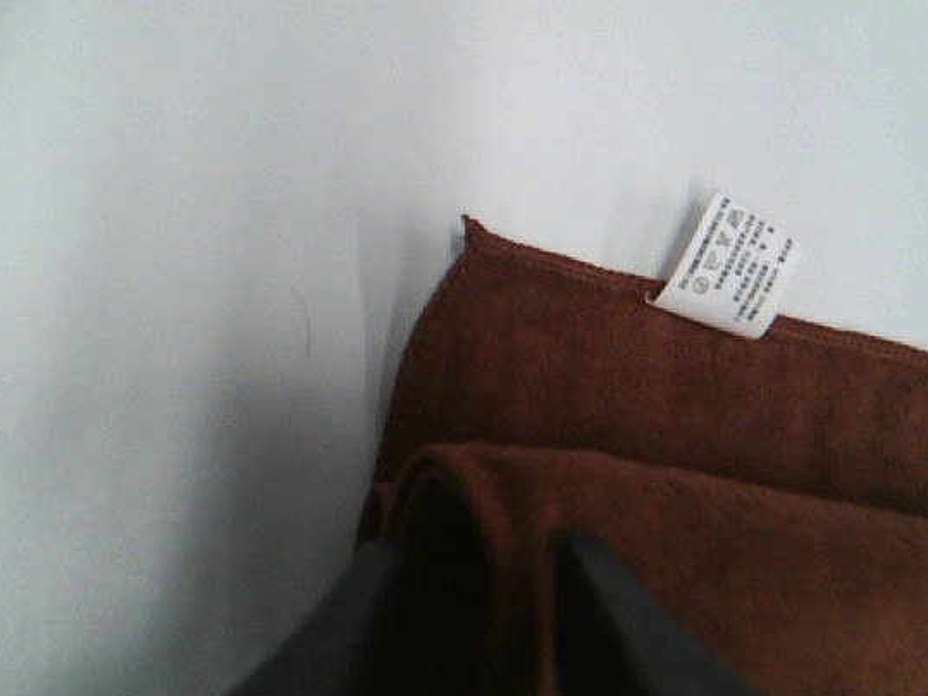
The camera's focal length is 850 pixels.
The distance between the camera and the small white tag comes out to 194 millimeters.
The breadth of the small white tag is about 26 millimeters.
